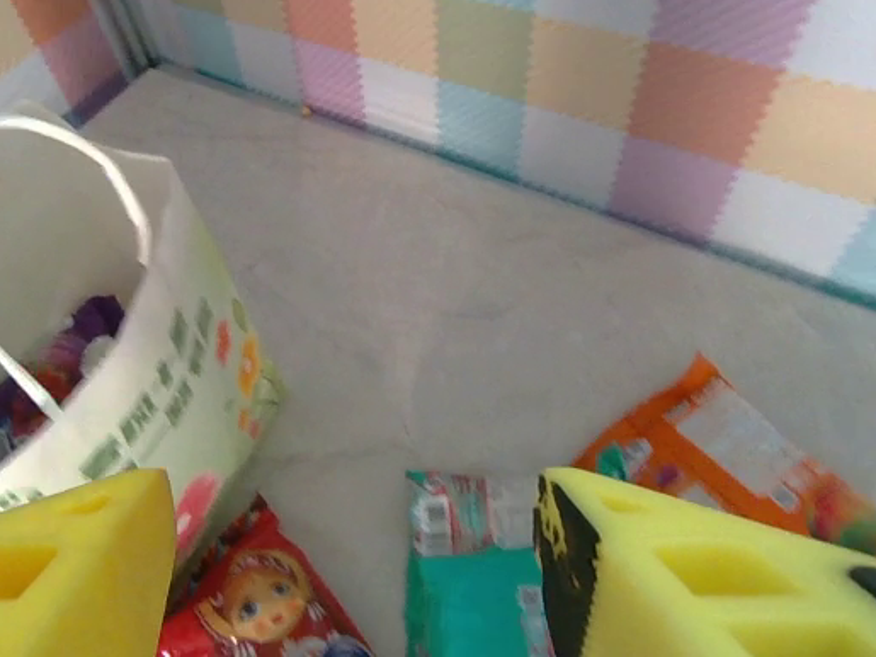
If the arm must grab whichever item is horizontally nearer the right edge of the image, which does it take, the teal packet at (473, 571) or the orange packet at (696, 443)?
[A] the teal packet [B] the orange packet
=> B
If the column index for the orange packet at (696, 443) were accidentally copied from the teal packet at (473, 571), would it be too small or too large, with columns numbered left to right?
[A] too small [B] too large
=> A
